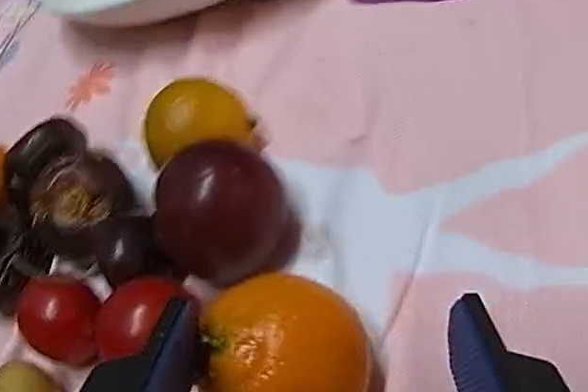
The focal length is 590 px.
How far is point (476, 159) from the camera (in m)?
0.164
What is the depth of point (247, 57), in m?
0.237
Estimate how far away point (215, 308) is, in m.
0.124
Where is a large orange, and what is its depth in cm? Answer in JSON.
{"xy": [286, 361], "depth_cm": 11.1}
